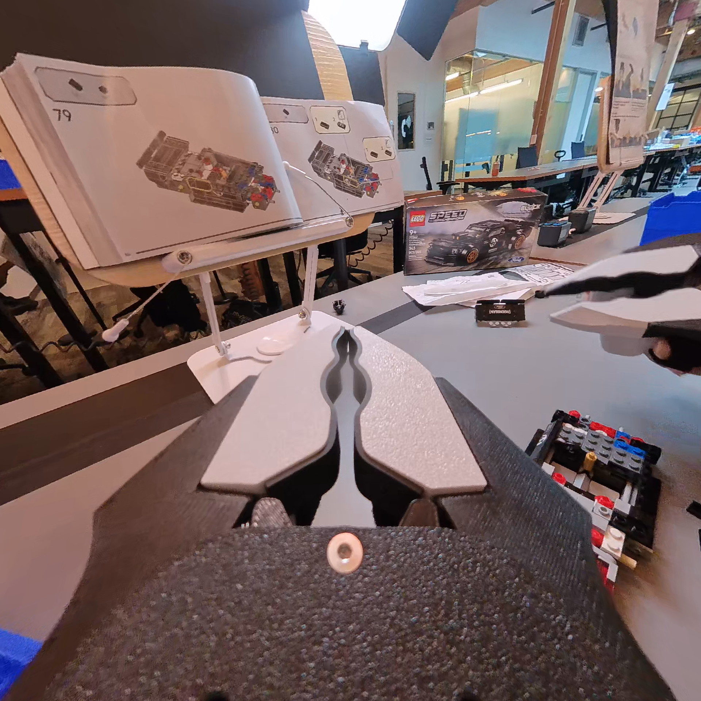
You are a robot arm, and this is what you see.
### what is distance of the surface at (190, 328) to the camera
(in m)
2.019 m

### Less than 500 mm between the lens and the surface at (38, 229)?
no

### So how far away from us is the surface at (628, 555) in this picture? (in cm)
17.4 cm

